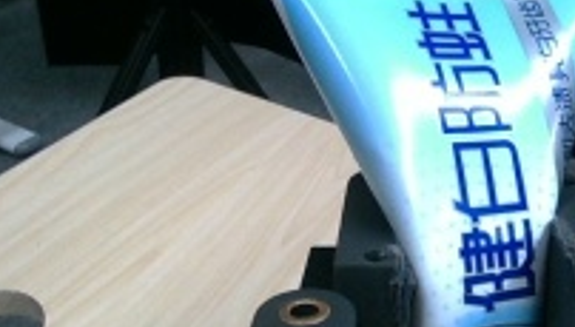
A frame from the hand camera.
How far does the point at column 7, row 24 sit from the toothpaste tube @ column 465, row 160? Roughly 216.8 cm in a straight line.
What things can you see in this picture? A toothpaste tube, a wooden board or tabletop, and black gripper parts
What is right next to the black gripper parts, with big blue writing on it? A blue and white toothpaste tube
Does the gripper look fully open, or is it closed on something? Closed on something
